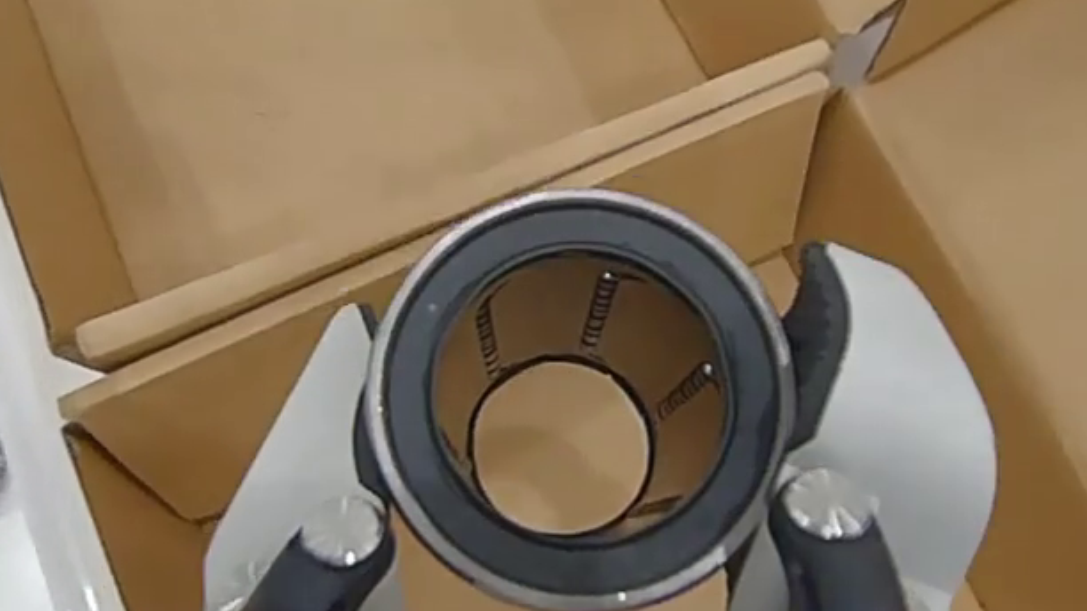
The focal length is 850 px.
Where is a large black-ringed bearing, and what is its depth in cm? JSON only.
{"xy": [595, 279], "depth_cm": 11.2}
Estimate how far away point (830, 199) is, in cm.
23.6
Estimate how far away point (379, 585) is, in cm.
8.6
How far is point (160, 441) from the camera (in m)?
0.21
